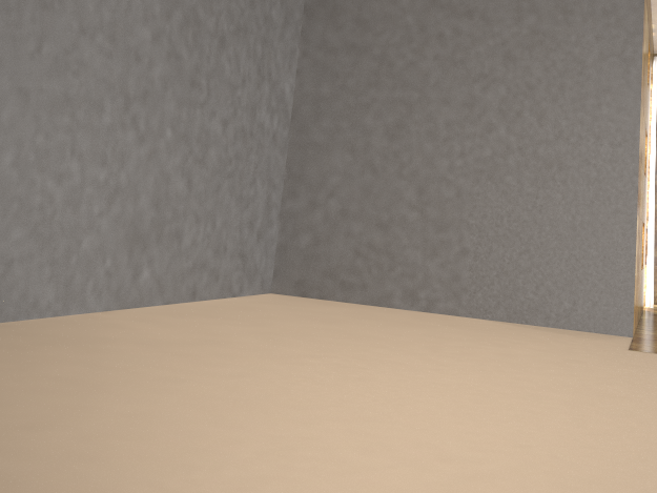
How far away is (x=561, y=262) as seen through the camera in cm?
566

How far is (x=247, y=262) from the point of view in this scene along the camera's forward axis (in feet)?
19.4

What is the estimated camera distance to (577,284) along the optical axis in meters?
5.63

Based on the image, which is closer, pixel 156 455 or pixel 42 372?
pixel 156 455

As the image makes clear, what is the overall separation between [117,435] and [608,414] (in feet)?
5.12

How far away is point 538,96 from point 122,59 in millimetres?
2703

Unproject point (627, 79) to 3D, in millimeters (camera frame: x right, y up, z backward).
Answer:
(1864, 1013, -5507)

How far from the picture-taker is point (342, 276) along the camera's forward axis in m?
6.15

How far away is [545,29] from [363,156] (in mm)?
1468

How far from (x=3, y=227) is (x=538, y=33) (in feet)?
11.5

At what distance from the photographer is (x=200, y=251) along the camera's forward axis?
5.32 m

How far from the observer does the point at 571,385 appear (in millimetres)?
3538

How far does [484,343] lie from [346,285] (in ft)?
5.50

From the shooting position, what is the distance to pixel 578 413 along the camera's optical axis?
9.79ft

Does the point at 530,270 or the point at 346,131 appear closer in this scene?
the point at 530,270

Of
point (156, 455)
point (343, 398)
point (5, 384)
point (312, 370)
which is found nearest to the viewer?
point (156, 455)

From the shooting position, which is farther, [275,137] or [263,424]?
[275,137]

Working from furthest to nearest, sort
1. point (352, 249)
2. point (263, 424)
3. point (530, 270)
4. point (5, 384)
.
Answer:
point (352, 249) → point (530, 270) → point (5, 384) → point (263, 424)

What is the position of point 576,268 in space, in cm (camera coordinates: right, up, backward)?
(151, -13, -563)

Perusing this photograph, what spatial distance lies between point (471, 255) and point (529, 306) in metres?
0.46

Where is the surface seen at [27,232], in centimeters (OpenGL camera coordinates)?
(-123, 7, -391)

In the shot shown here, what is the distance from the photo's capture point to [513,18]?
575cm

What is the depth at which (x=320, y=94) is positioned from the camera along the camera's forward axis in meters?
6.22
